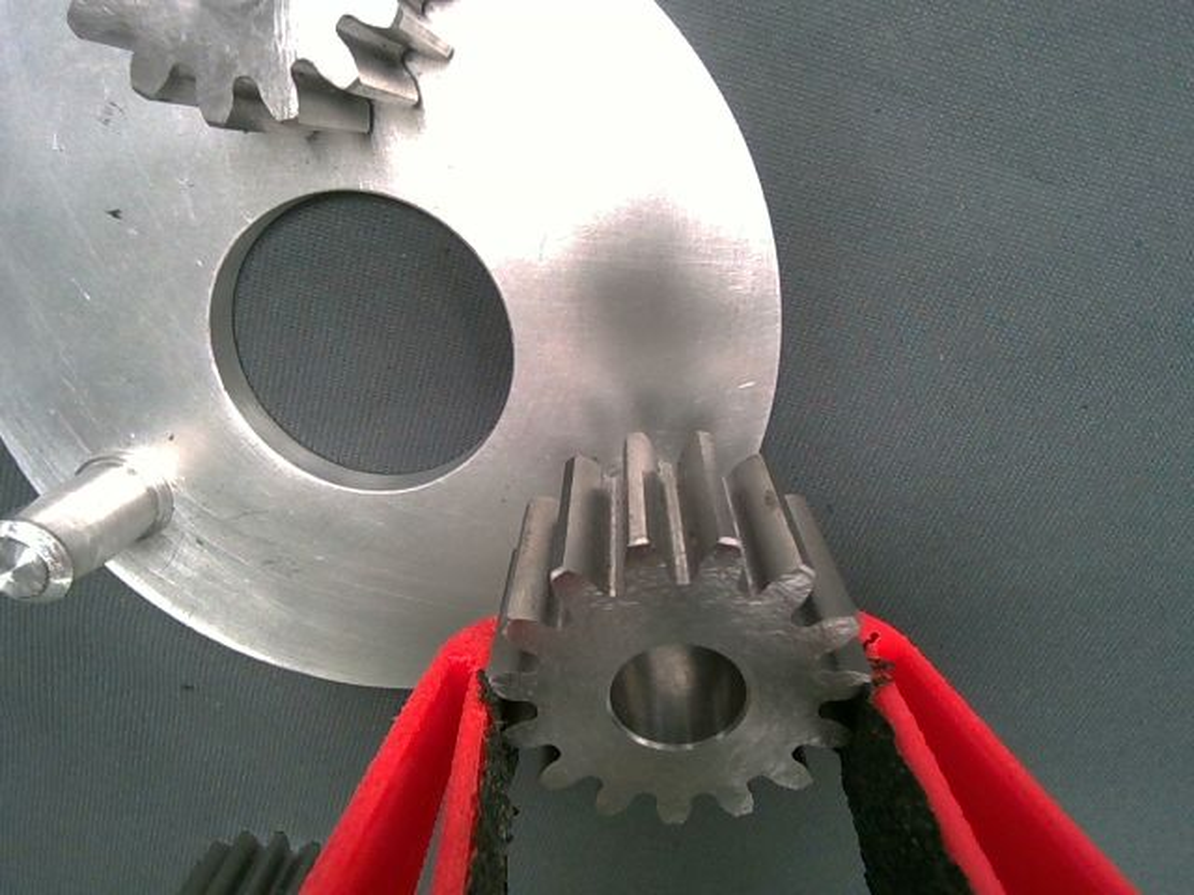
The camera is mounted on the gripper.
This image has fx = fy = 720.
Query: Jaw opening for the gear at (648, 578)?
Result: My estimate is 3.9 centimeters.
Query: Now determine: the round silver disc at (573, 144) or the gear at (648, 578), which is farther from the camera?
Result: The round silver disc sits farther back.
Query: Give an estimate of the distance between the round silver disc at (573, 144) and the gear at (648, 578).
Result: Looks like 6.7 centimeters.
